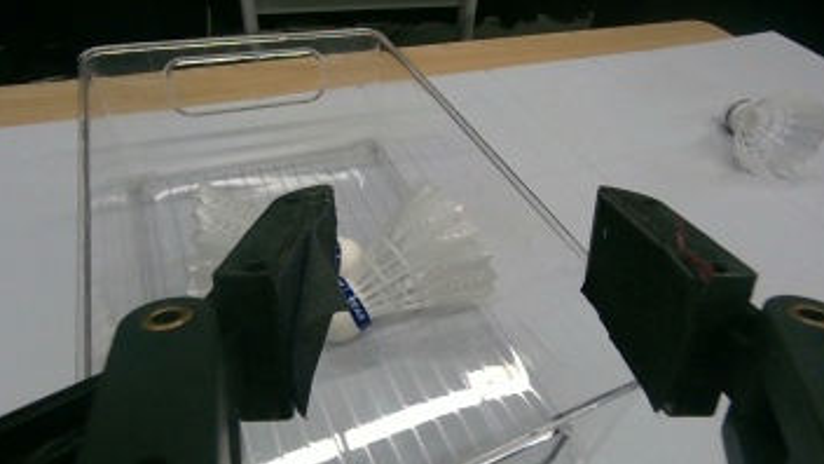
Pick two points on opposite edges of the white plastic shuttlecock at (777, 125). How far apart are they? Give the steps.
Actual size ≈ 6.3 cm
Opposite edges: (772, 97), (788, 177)
Size in pixels = √((788 - 772)² + (177 - 97)²) = 82 px
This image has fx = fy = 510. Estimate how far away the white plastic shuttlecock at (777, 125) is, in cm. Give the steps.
Depth = focal length × actual size / size in pixels = 510 × 6.3 / 82 = 39.2 cm
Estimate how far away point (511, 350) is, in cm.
24.5
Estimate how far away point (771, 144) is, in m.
0.390
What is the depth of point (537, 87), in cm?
44.1
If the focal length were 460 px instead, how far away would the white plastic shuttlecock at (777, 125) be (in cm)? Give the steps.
Depth = focal length × actual size / size in pixels = 460 × 6.3 / 82 = 35.3 cm
